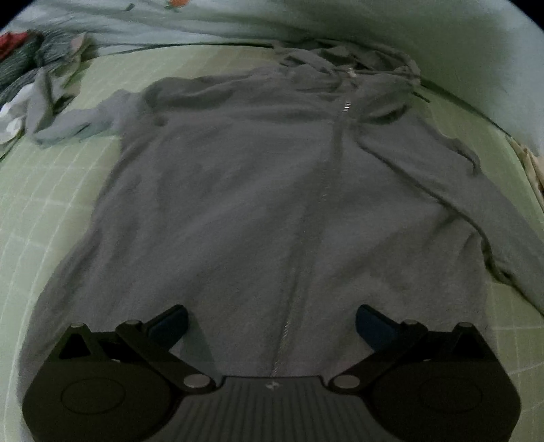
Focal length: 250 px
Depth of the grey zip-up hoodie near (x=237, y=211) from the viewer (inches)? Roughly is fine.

The depth is 7 inches.

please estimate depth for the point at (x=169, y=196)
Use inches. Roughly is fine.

The depth is 7 inches.

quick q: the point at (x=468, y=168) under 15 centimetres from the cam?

no

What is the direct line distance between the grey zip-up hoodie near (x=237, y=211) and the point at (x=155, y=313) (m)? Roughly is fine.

Straight line: 0.09 metres.

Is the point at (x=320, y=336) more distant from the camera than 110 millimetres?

yes

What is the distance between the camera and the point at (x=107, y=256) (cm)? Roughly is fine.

Depth: 15 centimetres.

